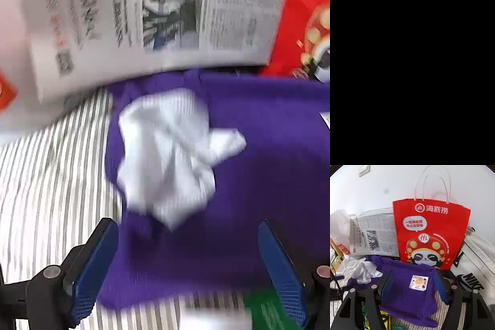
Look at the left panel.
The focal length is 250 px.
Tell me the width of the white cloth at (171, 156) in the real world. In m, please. 0.103 m, roughly.
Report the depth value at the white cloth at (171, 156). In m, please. The camera is 0.203 m from the white cloth at (171, 156).
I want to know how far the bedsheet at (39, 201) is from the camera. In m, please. The camera is 0.215 m from the bedsheet at (39, 201).
